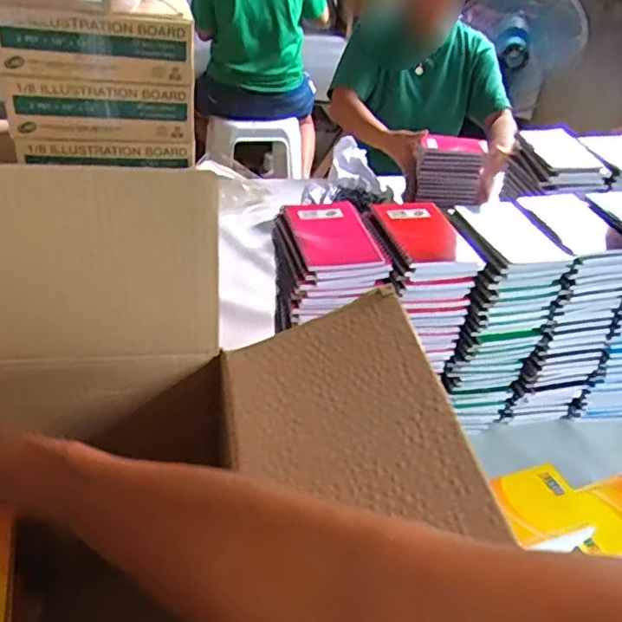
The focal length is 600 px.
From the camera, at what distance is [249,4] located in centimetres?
227.2

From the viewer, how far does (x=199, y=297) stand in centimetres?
45.6

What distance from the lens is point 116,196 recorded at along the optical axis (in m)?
0.42

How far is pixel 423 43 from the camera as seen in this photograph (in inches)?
66.61

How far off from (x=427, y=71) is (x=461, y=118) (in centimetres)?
16.3

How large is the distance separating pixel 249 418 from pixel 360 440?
0.268 feet

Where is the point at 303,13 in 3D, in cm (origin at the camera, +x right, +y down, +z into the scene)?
(-3.1, -125.3, 253.8)

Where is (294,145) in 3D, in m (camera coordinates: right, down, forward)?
(-0.072, -0.744, 2.703)

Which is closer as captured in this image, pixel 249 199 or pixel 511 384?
pixel 511 384

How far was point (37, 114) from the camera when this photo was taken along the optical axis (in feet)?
4.65

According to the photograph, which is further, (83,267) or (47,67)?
(47,67)

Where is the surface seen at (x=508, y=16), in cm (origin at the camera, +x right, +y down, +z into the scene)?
(81.3, -121.2, 247.5)

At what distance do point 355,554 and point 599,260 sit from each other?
0.59 meters

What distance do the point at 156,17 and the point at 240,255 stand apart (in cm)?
60.0

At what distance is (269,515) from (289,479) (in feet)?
0.40

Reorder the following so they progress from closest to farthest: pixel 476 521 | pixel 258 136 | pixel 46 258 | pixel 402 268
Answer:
pixel 476 521, pixel 46 258, pixel 402 268, pixel 258 136

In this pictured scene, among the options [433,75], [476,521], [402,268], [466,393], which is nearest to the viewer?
[476,521]

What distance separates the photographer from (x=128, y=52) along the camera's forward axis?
138.7 cm

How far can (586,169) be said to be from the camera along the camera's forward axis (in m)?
0.94

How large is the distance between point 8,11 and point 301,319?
1108 mm

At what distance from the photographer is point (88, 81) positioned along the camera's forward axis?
1403 mm

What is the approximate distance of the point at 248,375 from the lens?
444 millimetres

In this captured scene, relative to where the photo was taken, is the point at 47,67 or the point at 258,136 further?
the point at 258,136
